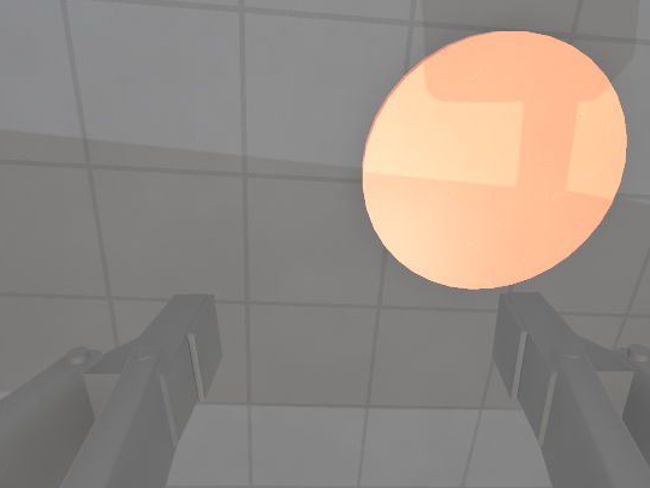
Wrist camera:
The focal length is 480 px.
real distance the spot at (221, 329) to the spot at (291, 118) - 8.4cm
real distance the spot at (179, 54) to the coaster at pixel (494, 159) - 10.1cm
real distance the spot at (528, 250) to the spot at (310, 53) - 9.8cm
